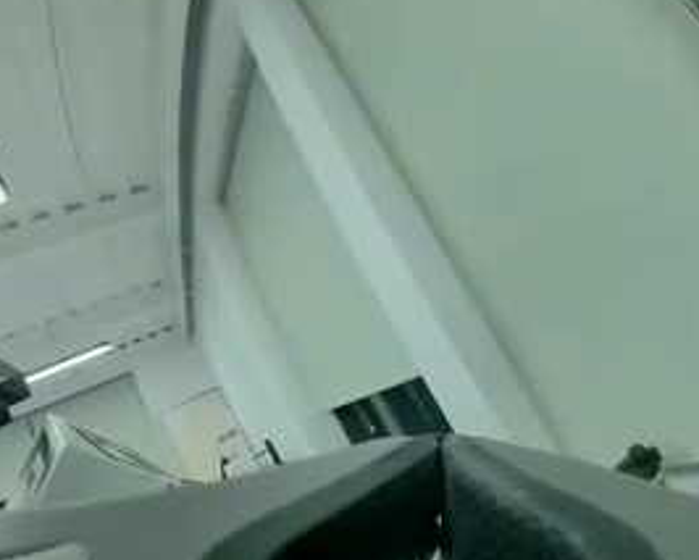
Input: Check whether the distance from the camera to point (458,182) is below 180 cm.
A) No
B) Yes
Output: B
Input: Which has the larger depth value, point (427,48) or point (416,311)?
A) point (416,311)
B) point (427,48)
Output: A
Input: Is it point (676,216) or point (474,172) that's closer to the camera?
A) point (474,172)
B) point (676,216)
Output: B
